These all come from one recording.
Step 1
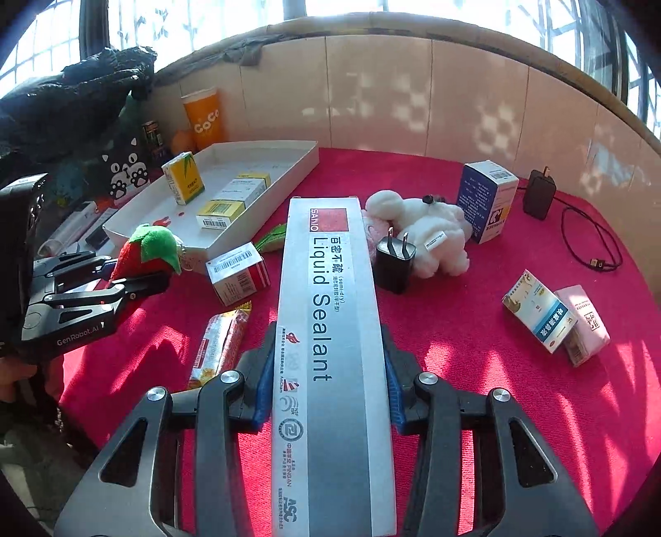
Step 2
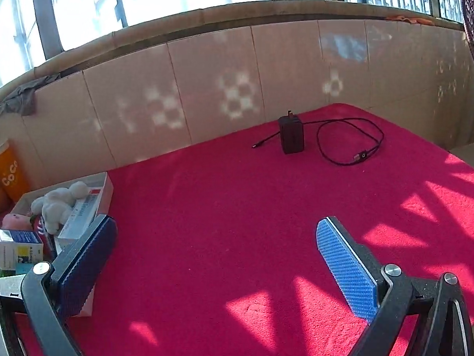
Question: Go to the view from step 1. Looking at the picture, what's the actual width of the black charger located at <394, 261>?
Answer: 1.2 inches

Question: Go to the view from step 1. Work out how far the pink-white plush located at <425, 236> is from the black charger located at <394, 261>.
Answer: About 1.5 inches.

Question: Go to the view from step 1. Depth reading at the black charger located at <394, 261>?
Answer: Roughly 7.6 inches from the viewpoint.

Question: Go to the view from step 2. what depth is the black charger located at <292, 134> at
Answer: Maybe 17.4 inches.

